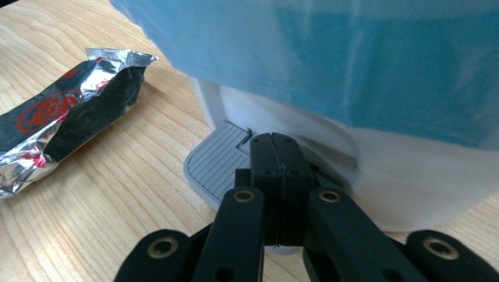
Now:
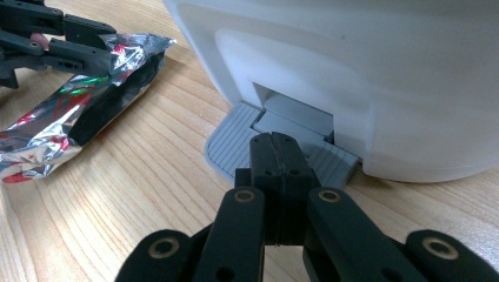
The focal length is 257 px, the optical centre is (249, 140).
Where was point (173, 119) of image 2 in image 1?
[161, 148]
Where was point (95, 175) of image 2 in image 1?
[71, 199]
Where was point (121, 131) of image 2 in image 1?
[103, 153]
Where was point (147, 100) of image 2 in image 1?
[132, 124]
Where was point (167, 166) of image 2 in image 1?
[153, 196]
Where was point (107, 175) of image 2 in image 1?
[85, 200]
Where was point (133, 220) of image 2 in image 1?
[114, 252]
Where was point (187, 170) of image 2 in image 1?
[174, 203]
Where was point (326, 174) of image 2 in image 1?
hidden
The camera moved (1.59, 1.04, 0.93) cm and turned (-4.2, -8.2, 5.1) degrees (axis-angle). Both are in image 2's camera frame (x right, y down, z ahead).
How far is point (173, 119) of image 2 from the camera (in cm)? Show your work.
In image 1: (161, 148)
Lens distortion: small
Corrected for the turn = (161, 148) rotated by (4.2, 8.2, -5.1) degrees = (201, 135)
Parallax in x = 201 - 173 = 28 px
Pixels from centre = 201 - 249 = -48 px
Depth = (focal length * move right - pixels from centre * move ahead) / parallax = (257 * 1.59 - (-48) * 0.93) / 28 = (408.63 - (-44.64)) / 28 = 453.27 / 28 = 16.2 cm
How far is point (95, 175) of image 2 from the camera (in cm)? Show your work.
In image 1: (71, 199)
Lens distortion: small
Corrected for the turn = (71, 199) rotated by (4.2, 8.2, -5.1) degrees = (127, 188)
Parallax in x = 127 - 95 = 32 px
Pixels from centre = 127 - 249 = -122 px
Depth = (focal length * move right - pixels from centre * move ahead) / parallax = (257 * 1.59 - (-122) * 0.93) / 32 = (408.63 - (-113.46)) / 32 = 522.09 / 32 = 16.3 cm
